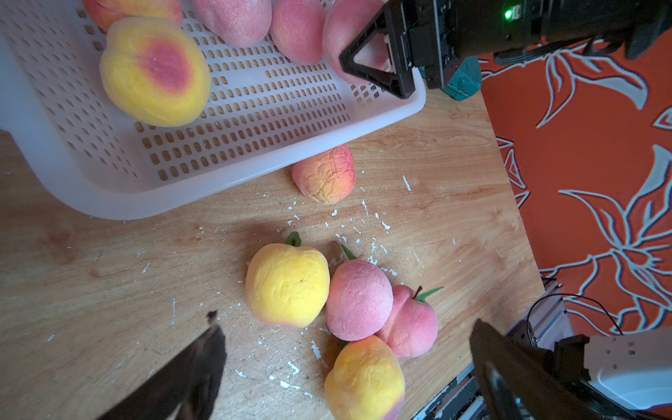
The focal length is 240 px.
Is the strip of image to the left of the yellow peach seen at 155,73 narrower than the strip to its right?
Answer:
yes
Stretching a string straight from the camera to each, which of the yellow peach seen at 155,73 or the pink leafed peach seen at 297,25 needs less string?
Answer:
the yellow peach
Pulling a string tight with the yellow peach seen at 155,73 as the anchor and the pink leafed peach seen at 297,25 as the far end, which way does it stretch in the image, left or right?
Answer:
right
